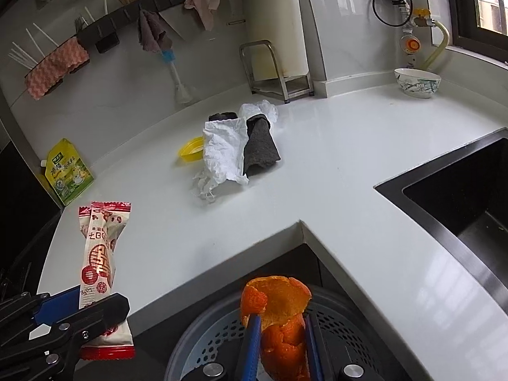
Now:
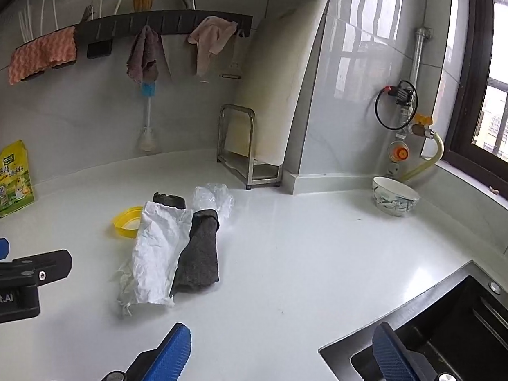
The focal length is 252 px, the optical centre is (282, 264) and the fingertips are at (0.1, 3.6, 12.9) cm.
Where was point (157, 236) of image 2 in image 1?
[221, 142]
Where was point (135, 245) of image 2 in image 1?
[205, 153]
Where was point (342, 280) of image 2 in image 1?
[385, 144]
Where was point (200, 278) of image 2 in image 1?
[264, 157]
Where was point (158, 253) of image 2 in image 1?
[225, 154]
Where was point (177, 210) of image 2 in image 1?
[232, 120]
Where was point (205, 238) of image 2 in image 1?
[261, 132]
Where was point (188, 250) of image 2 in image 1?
[249, 144]
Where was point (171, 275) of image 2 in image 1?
[240, 165]
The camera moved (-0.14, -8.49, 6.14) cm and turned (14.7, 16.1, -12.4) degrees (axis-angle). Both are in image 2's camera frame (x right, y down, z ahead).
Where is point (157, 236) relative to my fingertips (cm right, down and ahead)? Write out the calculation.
In image 1: (221, 142)
Lens distortion: too large to triangulate
Depth by eye ~ 27.7 cm
Right of the camera ~ -15.0 cm
Down from the camera ~ -3.4 cm
From the fingertips = (right, down, depth) - fingertips = (-15.0, -3.4, 27.7) - (0.1, 3.6, 12.9) = (-15.1, -7.0, 14.8) cm
Would the fingertips close on that exact spot? no
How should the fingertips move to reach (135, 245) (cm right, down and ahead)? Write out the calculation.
In image 1: (205, 153)
Lens distortion: too large to triangulate
Depth by eye ~ 26.0 cm
Right of the camera ~ -17.2 cm
Down from the camera ~ -2.3 cm
From the fingertips = (right, down, depth) - fingertips = (-17.2, -2.3, 26.0) - (0.1, 3.6, 12.9) = (-17.3, -5.9, 13.1) cm
Would the fingertips close on that exact spot? no
